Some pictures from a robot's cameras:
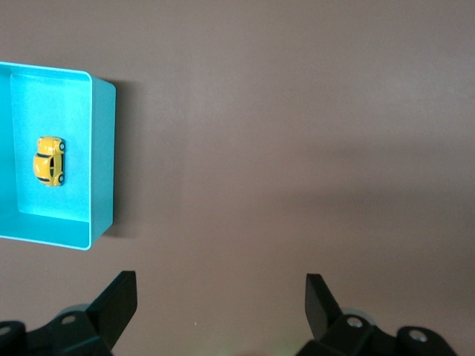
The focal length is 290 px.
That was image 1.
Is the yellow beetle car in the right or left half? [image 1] Left
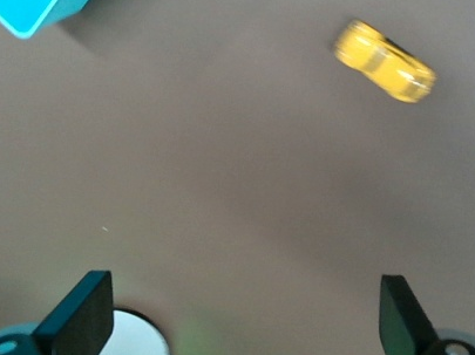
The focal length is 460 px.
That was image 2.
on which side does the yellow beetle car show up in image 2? Right
